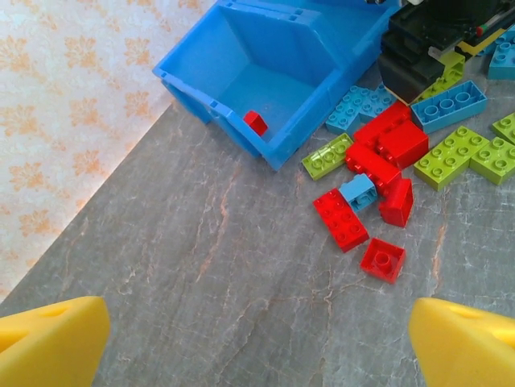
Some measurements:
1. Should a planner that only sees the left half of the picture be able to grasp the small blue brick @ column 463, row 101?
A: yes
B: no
B
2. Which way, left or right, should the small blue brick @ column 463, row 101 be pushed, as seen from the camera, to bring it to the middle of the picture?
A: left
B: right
A
